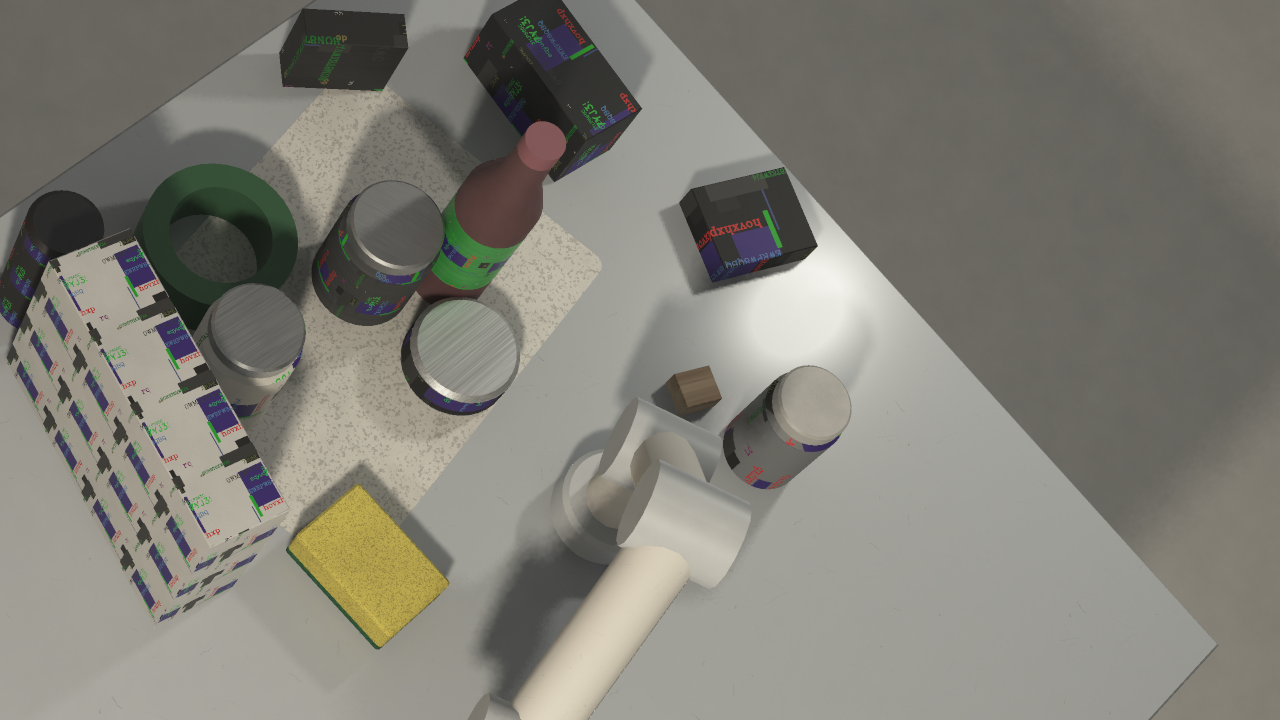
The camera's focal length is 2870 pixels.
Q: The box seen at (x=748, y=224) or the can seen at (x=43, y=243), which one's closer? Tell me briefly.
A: Closer: the can
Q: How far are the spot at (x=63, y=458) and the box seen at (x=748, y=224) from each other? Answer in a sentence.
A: That's roughly 0.58 m.
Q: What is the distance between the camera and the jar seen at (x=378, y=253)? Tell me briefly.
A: About 2.04 m from the camera.
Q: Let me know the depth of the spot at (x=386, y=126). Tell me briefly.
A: 2.21 m, roughly.
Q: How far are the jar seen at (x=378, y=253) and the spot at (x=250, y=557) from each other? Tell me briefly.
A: Around 0.24 m, point to point.
